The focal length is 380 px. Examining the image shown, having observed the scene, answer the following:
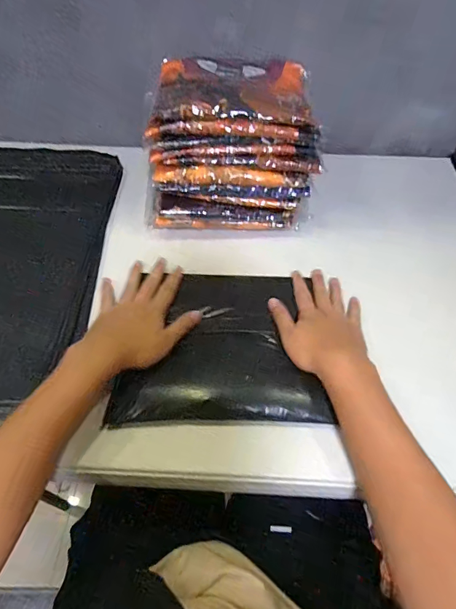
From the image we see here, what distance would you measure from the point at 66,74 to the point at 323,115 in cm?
46.3

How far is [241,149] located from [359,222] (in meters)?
0.26

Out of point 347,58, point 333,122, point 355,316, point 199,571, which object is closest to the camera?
point 199,571

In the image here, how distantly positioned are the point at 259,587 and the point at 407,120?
77.3 cm

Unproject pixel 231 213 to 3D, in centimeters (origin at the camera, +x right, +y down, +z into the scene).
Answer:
(0.6, -14.1, 59.2)

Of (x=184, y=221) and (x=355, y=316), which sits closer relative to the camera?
(x=355, y=316)

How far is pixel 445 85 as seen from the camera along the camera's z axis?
66.0cm

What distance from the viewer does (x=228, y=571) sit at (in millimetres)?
431

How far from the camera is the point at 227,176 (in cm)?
54.8

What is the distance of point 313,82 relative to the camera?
2.253 ft

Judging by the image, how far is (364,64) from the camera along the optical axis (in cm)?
66.3

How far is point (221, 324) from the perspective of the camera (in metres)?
0.49

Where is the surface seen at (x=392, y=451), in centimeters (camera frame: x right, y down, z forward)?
(16.0, 14.2, 37.0)

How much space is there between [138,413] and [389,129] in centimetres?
67.8

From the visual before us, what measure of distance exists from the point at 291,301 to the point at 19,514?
0.38m

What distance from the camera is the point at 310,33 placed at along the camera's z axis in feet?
2.07

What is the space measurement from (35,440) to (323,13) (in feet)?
2.40

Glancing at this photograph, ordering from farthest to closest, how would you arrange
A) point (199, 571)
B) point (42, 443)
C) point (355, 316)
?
point (355, 316)
point (199, 571)
point (42, 443)

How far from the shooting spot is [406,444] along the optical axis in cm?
36.9

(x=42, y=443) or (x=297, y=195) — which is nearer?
(x=42, y=443)

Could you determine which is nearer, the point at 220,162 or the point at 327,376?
the point at 327,376

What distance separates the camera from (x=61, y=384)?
1.258 ft

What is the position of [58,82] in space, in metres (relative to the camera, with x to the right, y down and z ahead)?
(-0.290, -0.381, 0.652)
